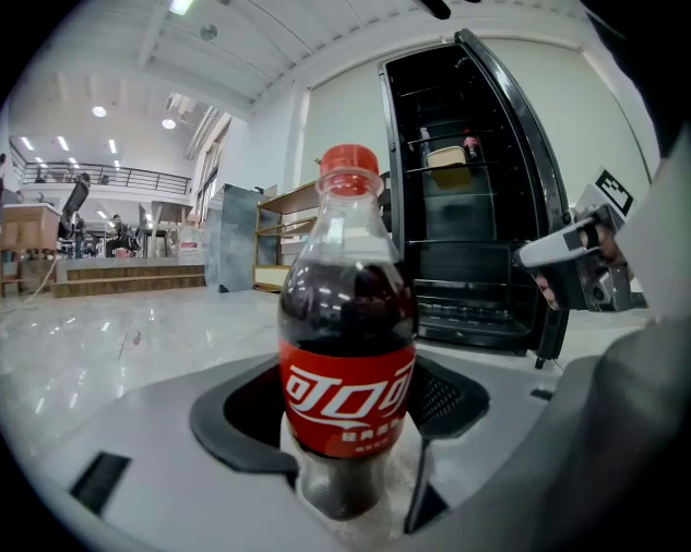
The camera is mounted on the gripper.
Guess how far the surface at (338, 192) is from the lens.
Answer:
6.8 cm
Distance, the soda bottle at (347, 345) to the surface at (249, 277)?
Answer:
139.8 cm
how much deeper in the frame is the surface at (191, 273) than the surface at (297, 228)
Answer:
39.9 cm
I wonder if the soda bottle at (347, 345) is further away from the camera than the surface at (468, 215). (yes/no)
Answer:
No
